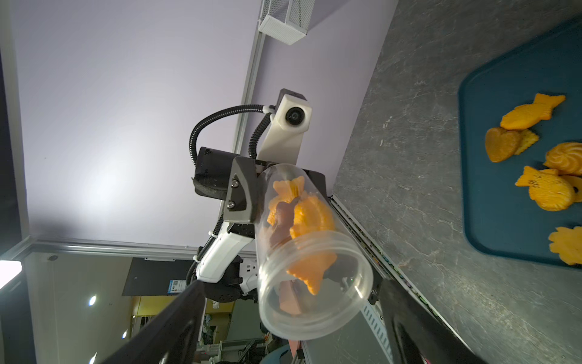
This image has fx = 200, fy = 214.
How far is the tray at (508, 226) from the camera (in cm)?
28.7
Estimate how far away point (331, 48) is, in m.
0.648
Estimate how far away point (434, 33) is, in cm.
48.0
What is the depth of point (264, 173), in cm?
20.4
